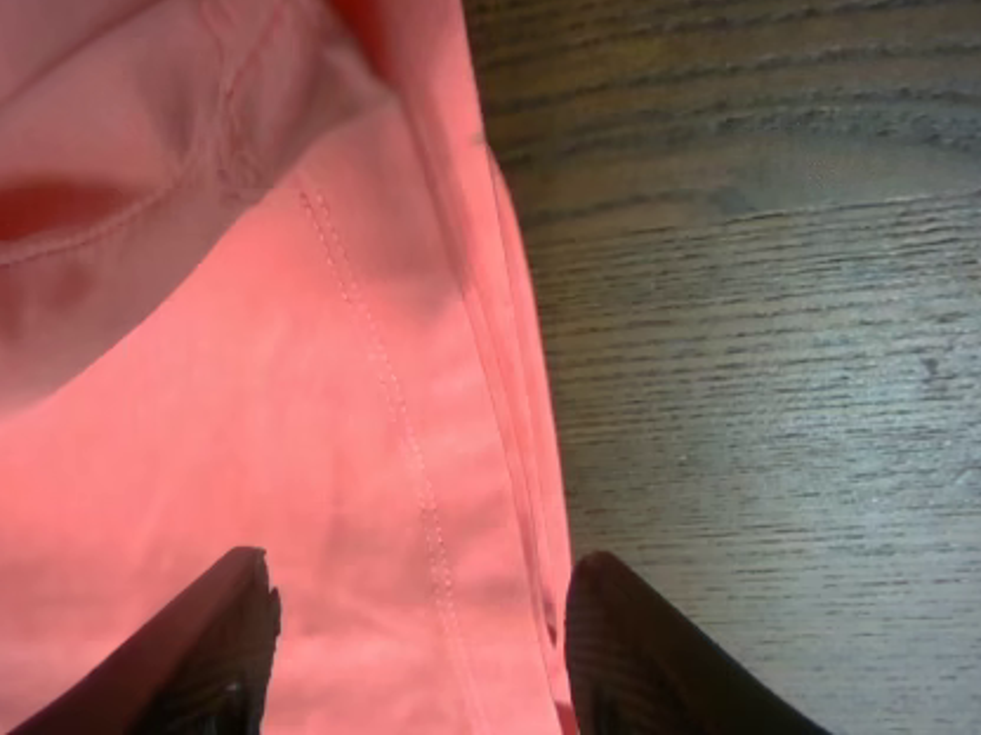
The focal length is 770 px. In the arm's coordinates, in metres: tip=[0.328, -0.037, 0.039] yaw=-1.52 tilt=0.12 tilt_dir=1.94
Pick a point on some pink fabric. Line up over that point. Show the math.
Pink fabric: at (64, 359)
Where the gripper would land: (450, 379)
Gap right in the image ≈ -0.072 m
Gap up in the image ≈ 0.001 m
Image right, in the arm's axes = (cos(yaw), sin(yaw)) = (cos(-1.52), sin(-1.52)) = (0.051, -0.999)
Image up, in the arm's axes = (-sin(yaw), cos(yaw)) = (0.999, 0.051)
Move = gap right × image right + gap up × image up = -0.072 × (0.051, -0.999) + 0.001 × (0.999, 0.051) = (-0.003, 0.072) m
Target = tip + move = (0.328, -0.037) + (-0.003, 0.072) = (0.325, 0.035) m
Distance to move = √((-0.003)² + 0.072²) = 0.072 m
Lined up before moving (within 0.02 m)? 0.072 ≥ 0.02, so no
